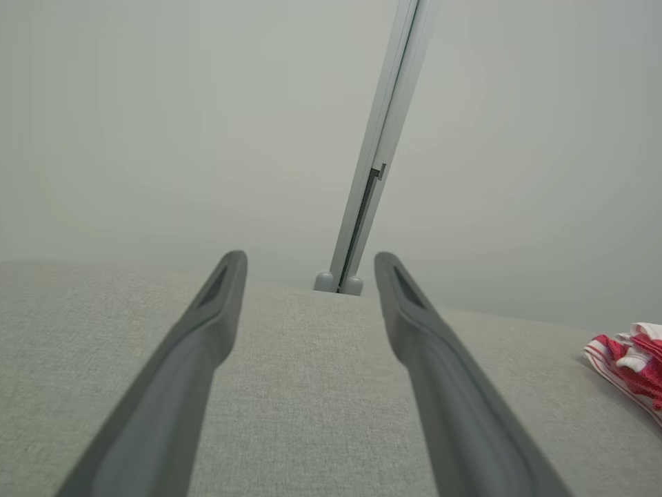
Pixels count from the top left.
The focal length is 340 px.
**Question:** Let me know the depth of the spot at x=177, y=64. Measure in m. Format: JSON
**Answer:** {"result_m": 0.576}

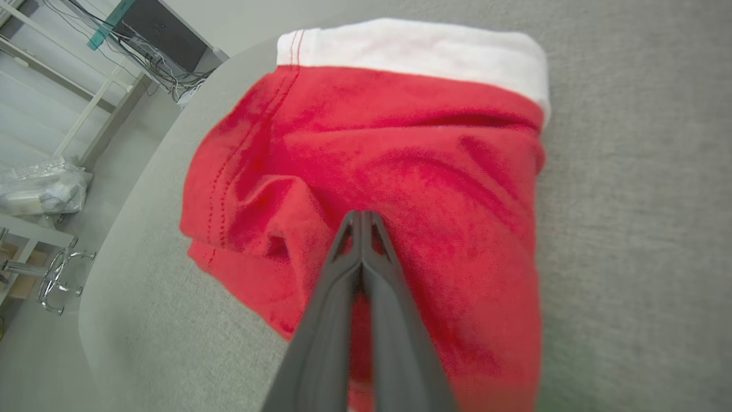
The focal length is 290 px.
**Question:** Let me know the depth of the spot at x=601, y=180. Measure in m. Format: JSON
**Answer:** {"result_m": 0.105}

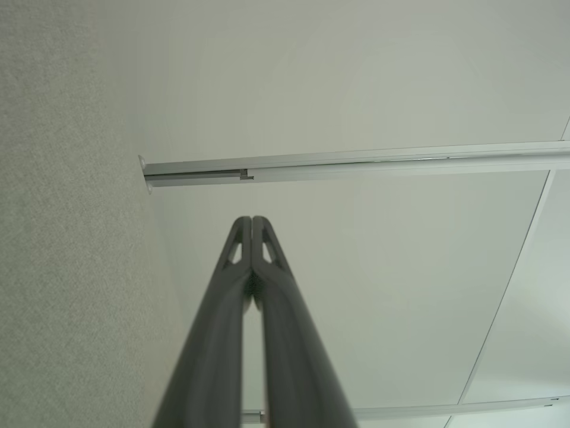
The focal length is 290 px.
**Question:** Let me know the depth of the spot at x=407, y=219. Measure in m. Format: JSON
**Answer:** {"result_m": 0.797}

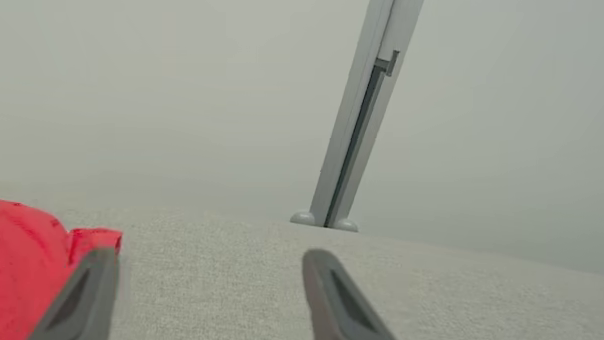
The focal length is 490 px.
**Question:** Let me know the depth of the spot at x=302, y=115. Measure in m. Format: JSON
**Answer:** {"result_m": 0.749}

